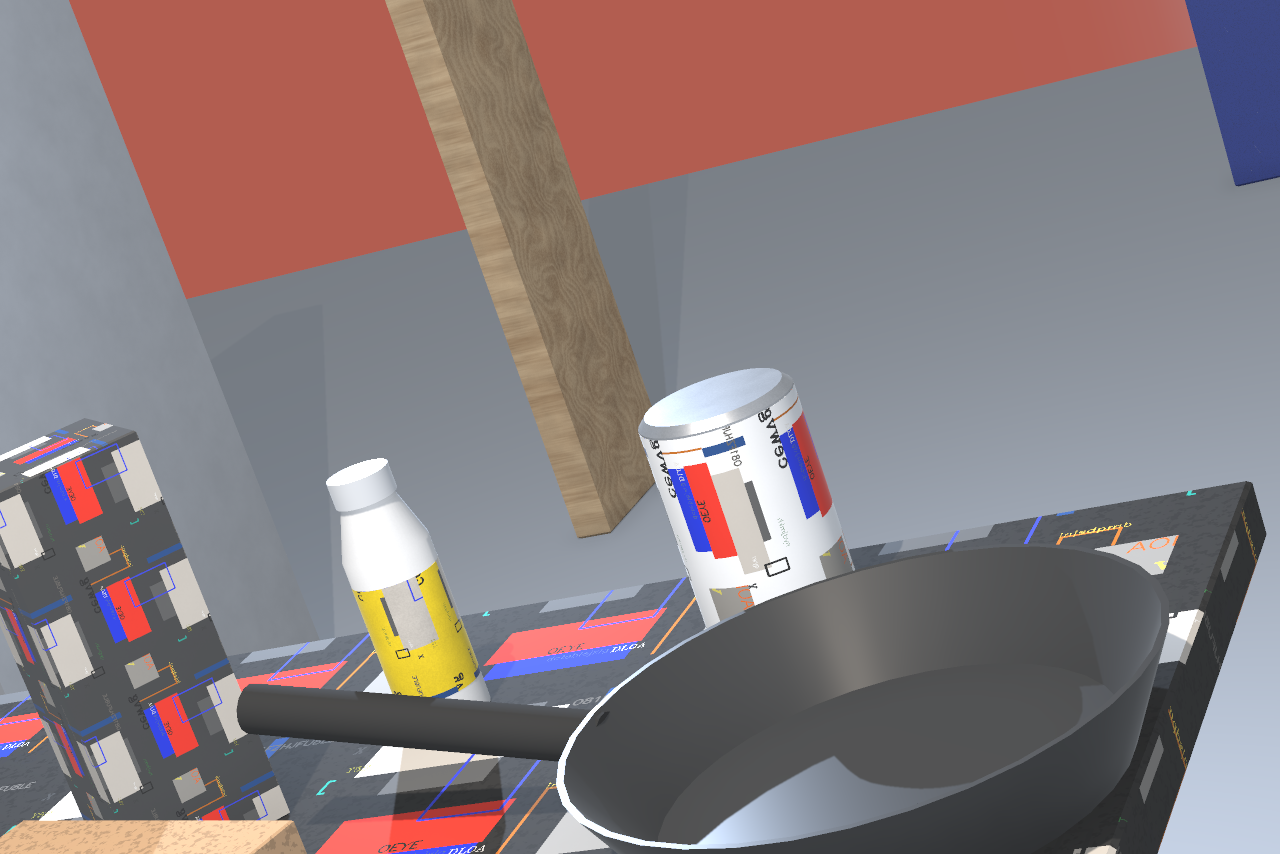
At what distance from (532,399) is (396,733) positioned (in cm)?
243.5

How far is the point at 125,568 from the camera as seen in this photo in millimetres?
1100

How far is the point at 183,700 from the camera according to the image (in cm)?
111.8

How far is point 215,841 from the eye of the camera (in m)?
0.96

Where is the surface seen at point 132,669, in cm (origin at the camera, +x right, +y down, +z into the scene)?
(-22.1, 10.5, 110.5)

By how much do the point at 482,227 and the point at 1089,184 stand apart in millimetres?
1505

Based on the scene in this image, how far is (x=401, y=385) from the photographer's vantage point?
15.712 ft

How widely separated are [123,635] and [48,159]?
1972mm

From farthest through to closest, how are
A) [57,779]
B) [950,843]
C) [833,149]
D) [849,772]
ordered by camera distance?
[833,149] > [57,779] > [849,772] > [950,843]

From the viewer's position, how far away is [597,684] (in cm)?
117.5

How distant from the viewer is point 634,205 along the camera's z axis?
5.71m

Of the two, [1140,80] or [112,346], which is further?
[1140,80]

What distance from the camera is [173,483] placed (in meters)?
3.08

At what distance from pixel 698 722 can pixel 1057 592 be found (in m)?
0.16

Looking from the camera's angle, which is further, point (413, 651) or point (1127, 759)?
point (413, 651)

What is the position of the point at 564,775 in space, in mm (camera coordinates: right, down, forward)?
(-29, 133, 968)

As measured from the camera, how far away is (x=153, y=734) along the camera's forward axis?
3.650 ft

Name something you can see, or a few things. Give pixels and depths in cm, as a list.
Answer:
- bottle [402,589]: 116.4 cm
